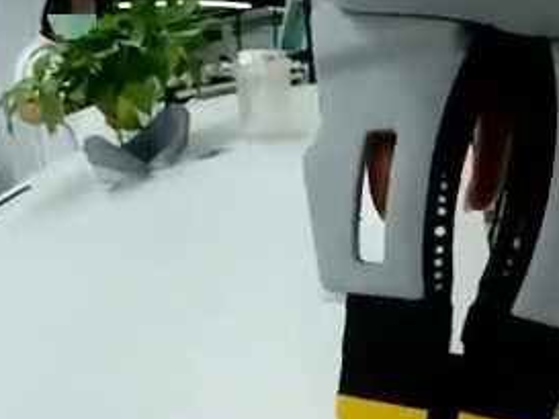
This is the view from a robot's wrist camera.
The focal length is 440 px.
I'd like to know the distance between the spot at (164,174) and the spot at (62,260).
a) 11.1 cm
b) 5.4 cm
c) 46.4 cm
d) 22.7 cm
d)
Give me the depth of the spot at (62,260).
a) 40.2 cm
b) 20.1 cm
a)
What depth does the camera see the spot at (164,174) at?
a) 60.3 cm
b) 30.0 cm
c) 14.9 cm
a)
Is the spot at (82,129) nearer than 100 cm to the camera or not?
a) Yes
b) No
a)
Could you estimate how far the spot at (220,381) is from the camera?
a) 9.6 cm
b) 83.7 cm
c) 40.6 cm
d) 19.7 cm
d)
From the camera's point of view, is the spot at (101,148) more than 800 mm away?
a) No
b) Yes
a)
